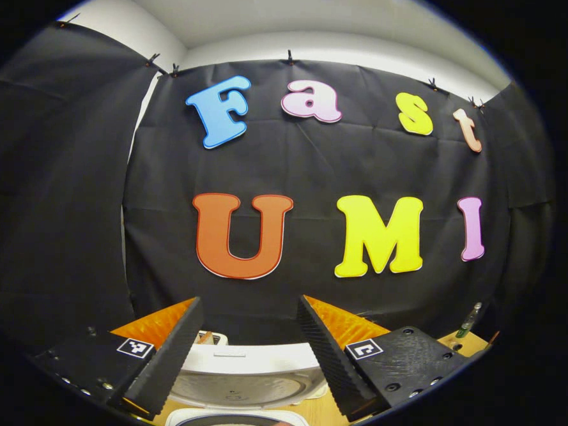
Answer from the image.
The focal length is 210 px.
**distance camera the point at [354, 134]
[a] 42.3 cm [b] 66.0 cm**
b

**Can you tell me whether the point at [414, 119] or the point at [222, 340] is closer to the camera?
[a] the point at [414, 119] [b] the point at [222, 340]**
b

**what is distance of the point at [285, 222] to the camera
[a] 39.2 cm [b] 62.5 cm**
b

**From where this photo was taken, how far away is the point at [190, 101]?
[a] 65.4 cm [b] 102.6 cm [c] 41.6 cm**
a

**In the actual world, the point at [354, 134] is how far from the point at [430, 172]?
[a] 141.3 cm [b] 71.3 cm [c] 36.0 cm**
c

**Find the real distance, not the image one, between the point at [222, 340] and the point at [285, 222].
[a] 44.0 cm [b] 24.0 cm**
a

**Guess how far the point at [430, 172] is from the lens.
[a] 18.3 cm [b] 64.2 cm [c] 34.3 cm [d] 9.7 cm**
b

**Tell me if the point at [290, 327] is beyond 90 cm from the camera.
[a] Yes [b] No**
b

